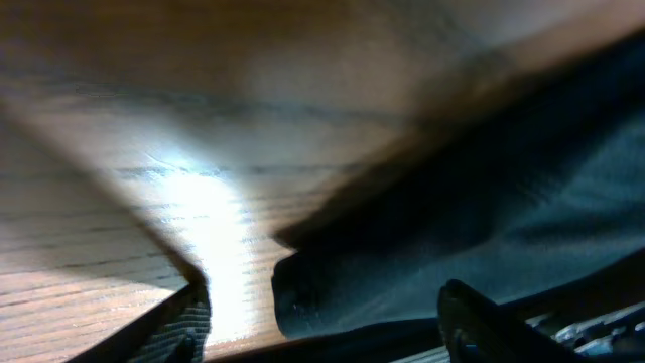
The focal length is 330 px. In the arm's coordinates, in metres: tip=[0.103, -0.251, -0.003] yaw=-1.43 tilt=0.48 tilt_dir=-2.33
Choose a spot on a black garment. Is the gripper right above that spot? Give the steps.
Black garment: pixel (514, 215)
Going straight down, the gripper lands at: (321, 297)
Gap right in the image ≈ 0.057 m
Gap up in the image ≈ 0.019 m
Image right, in the arm's axes = (cos(yaw), sin(yaw)) = (cos(-1.43), sin(-1.43)) = (0.140, -0.990)
Image up, in the arm's axes = (-sin(yaw), cos(yaw)) = (0.990, 0.140)
Move = gap right * image right + gap up * image up = 0.057 * (0.140, -0.990) + 0.019 * (0.990, 0.140) = (0.027, -0.054) m
Goal = tip + move = (0.103, -0.251) + (0.027, -0.054) = (0.130, -0.305) m
Length of the move = sqrt(0.027^2 + (-0.054)^2) = 0.060 m
Lined up (within 0.02 m)? 0.060 >= 0.02, so no
